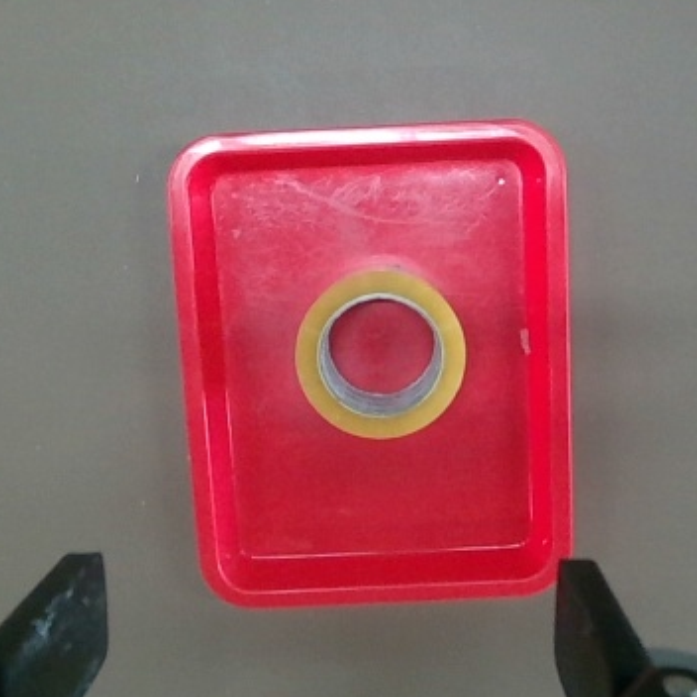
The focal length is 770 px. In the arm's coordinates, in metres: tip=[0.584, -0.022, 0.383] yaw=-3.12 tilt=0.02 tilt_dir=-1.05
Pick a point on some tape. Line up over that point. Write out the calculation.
Tape: at (381, 355)
Spot straight below the gripper: (375, 330)
Gap right in the picture: about 0.004 m
Gap up in the picture: about -0.018 m
Picture right, in the arm's axes = (cos(yaw), sin(yaw)) = (cos(-3.12), sin(-3.12)) = (-1.000, -0.022)
Picture up, in the arm's axes = (-sin(yaw), cos(yaw)) = (0.022, -1.000)
Move = gap right * picture right + gap up * picture up = 0.004 * (-1.000, -0.022) + (-0.018) * (0.022, -1.000) = (-0.004, 0.018) m
Target = tip + move = (0.584, -0.022) + (-0.004, 0.018) = (0.580, -0.004) m
Length of the move = sqrt((-0.004)^2 + 0.018^2) = 0.018 m
Lined up already (within 0.02 m)? 0.018 < 0.02, so yes
